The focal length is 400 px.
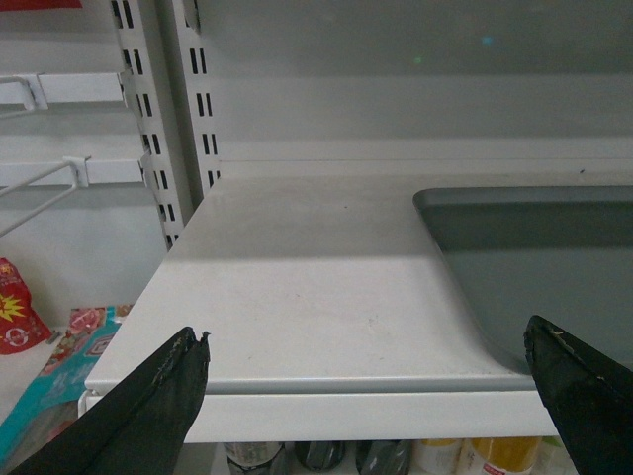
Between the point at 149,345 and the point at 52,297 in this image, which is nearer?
the point at 149,345

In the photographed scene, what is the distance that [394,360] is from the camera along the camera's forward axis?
0.819ft

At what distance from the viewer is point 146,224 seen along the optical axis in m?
0.578

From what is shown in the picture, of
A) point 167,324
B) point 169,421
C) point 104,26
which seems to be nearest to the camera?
point 169,421

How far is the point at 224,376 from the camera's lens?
242mm

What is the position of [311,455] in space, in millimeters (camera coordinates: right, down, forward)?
(-12, 262, 489)

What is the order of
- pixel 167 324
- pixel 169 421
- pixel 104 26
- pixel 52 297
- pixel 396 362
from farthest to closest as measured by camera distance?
pixel 52 297 → pixel 104 26 → pixel 167 324 → pixel 396 362 → pixel 169 421

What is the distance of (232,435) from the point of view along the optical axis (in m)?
0.235

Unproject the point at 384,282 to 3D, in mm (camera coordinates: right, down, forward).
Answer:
(51, 32, 326)

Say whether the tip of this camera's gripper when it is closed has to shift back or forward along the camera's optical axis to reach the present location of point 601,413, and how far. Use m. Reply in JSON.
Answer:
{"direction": "back", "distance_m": 0.024}

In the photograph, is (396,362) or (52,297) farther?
(52,297)

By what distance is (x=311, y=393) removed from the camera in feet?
0.776

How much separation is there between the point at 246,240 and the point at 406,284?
165 millimetres

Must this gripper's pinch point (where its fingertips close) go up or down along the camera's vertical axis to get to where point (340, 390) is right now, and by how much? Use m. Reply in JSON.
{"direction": "down", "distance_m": 0.065}

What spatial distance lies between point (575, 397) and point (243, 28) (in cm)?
49.1

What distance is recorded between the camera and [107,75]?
459 mm

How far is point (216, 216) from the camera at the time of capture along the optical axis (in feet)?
1.463

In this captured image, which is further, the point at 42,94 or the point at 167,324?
the point at 42,94

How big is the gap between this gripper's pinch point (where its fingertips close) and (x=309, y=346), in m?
0.170

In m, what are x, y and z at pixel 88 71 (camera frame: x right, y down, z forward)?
(-0.275, -0.204, 0.472)

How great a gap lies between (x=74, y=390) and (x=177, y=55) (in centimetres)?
42.7

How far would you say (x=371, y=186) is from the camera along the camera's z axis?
1.677ft

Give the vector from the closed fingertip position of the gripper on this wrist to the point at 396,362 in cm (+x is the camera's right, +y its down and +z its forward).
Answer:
(3.8, 5.2, 14.8)

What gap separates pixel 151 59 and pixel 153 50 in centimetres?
1.1

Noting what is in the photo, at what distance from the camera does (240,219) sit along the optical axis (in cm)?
43.7

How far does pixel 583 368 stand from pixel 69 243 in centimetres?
65.7

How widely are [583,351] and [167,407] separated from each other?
8.7 centimetres
